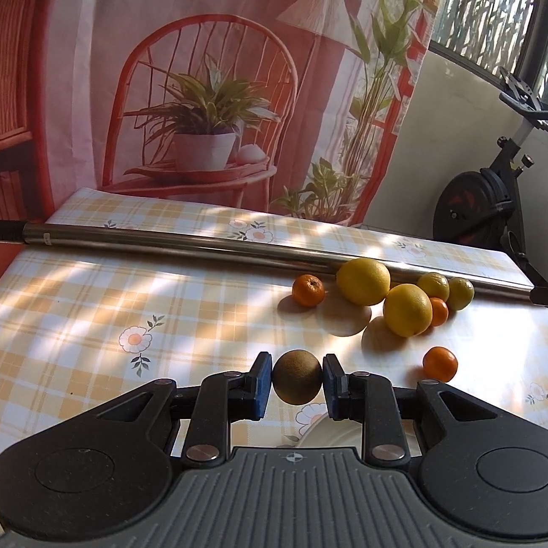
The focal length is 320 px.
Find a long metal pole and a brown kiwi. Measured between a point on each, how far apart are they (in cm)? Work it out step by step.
Long metal pole: pixel (175, 240), depth ≈ 33.7 cm
Brown kiwi: pixel (297, 376), depth ≈ 13.5 cm
Gap in the image plane ≈ 16.4 cm
Depth gap = 33.7 - 13.5 = 20.2 cm
Straight-line distance = √(gap in the image plane² + depth gap²) = √(16.4² + 20.2²) = 26.0 cm
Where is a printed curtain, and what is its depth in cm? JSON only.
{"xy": [200, 97], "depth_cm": 49.6}
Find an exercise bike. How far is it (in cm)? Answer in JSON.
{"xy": [495, 202], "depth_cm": 104.7}
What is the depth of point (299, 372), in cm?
13.6
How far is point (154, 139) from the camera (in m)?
0.498
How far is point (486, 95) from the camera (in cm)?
113.3
